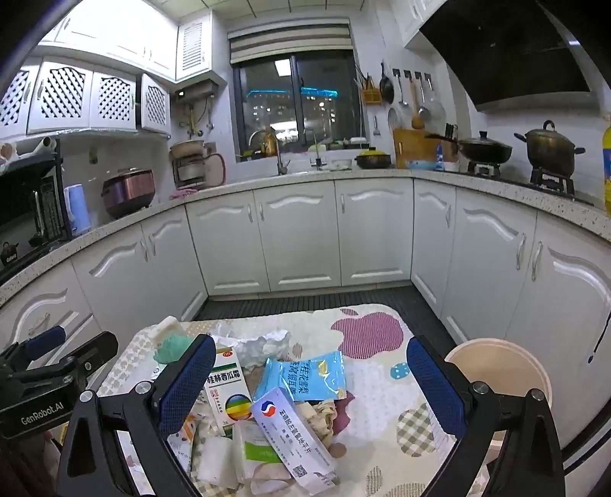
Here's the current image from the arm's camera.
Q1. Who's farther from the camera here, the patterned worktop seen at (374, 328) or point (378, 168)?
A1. Point (378, 168).

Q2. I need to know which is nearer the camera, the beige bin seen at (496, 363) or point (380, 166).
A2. The beige bin seen at (496, 363).

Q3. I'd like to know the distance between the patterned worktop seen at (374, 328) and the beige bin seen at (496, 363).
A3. 32.9 centimeters.

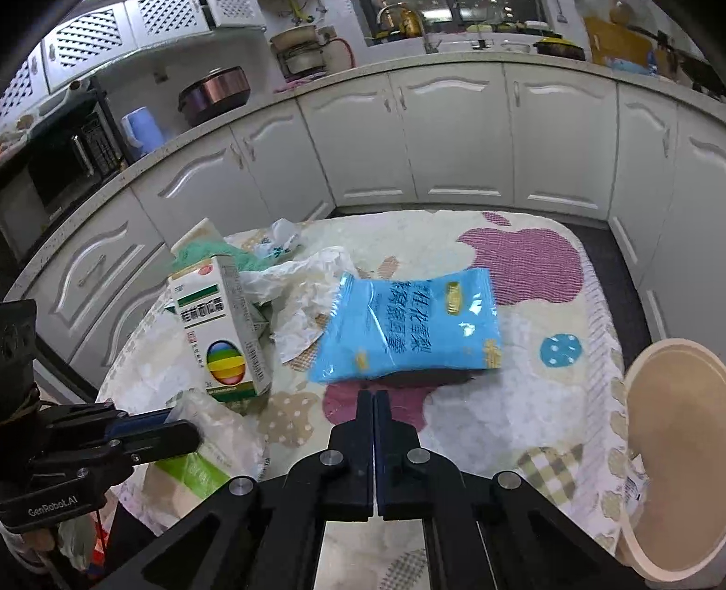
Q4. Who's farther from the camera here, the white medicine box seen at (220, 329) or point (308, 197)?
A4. Point (308, 197).

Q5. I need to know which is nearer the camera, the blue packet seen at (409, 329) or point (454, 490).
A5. Point (454, 490).

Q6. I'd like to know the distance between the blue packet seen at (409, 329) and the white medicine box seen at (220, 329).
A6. 12.6 centimeters.

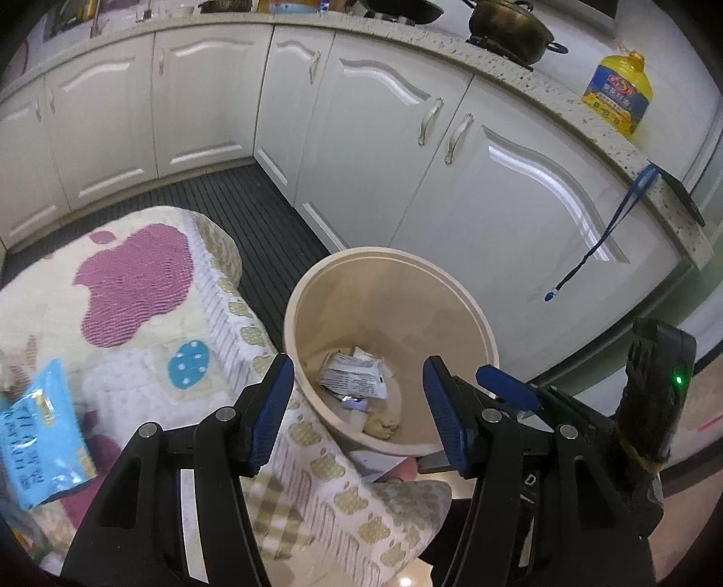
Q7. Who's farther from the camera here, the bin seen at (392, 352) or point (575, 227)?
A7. The bin seen at (392, 352).

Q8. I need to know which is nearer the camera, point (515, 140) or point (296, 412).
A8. Point (296, 412).

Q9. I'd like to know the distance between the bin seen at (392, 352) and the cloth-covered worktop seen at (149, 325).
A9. 43.4 centimeters.

